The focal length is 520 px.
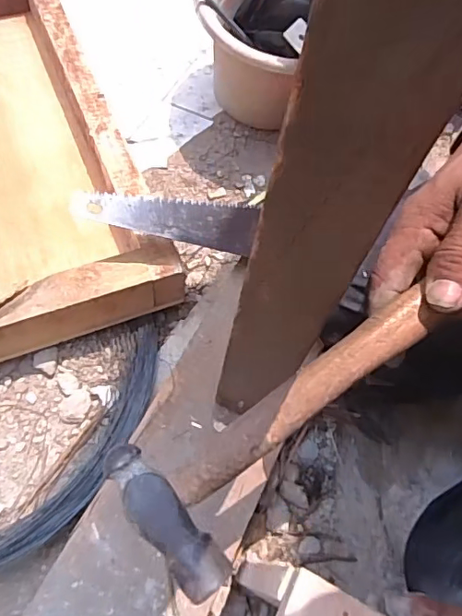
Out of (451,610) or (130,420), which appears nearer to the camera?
(451,610)

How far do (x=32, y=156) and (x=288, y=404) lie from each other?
0.520 meters

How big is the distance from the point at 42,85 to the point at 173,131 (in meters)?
0.201

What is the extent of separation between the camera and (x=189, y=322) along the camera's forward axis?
21.99 inches

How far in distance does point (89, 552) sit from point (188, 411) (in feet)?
0.435

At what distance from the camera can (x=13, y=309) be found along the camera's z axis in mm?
463

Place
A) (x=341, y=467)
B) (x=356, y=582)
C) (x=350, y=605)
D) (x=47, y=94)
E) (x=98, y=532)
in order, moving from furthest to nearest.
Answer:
(x=47, y=94), (x=341, y=467), (x=356, y=582), (x=98, y=532), (x=350, y=605)

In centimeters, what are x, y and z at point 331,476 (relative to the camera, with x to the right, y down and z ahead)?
(9.0, 15.5, 50.8)

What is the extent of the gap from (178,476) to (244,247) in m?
0.288

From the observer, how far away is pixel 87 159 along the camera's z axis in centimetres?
63.6

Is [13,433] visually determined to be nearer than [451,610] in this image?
No

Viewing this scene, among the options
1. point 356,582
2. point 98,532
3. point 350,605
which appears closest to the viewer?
point 350,605

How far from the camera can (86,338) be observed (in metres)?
0.548

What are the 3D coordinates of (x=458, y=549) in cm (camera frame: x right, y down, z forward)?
(15.5, 16.6, 38.9)

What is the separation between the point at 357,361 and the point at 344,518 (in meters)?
0.267

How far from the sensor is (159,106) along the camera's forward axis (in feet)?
2.395

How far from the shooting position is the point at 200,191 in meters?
0.675

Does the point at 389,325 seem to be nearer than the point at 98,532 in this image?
Yes

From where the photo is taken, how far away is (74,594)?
15.26 inches

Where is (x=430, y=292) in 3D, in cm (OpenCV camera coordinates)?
(10.2, -1.0, 28.2)

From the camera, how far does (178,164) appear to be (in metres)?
0.685

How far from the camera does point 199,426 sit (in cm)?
45.2

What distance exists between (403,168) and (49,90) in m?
0.662
